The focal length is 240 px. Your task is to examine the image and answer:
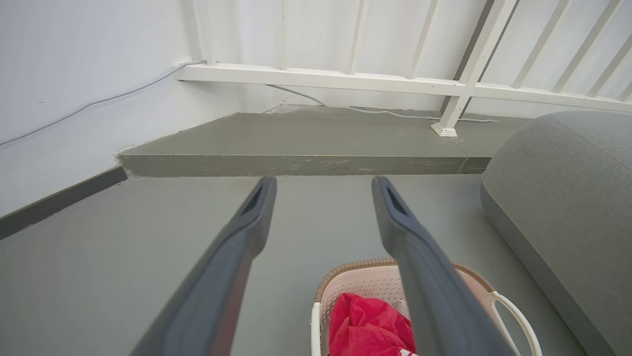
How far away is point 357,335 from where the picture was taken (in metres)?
0.316

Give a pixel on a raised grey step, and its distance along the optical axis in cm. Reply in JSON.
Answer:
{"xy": [305, 163], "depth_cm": 68.3}

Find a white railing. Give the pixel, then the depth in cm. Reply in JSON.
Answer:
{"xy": [346, 82], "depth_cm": 67.8}

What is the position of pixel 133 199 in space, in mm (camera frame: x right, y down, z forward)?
(-449, 72, 580)

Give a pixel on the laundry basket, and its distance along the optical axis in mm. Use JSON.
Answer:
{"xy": [355, 282], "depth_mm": 382}

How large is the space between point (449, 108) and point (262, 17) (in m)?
0.669

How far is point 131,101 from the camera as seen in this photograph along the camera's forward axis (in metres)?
0.550

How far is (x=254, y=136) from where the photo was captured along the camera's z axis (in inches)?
28.02

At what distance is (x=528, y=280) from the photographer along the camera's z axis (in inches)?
20.11

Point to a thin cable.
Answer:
[98,102]

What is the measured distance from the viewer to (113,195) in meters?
0.581

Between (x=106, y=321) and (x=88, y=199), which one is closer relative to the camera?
(x=106, y=321)

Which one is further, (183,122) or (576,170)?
(183,122)

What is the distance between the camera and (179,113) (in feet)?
2.177

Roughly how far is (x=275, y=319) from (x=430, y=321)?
442 millimetres

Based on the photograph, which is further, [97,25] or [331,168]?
[331,168]

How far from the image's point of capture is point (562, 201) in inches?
16.32

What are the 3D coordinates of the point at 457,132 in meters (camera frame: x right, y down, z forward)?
(0.523, -0.138, 0.873)

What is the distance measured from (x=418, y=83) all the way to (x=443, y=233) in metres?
0.430

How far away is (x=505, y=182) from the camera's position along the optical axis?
0.536 meters

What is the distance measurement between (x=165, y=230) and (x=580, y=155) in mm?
834
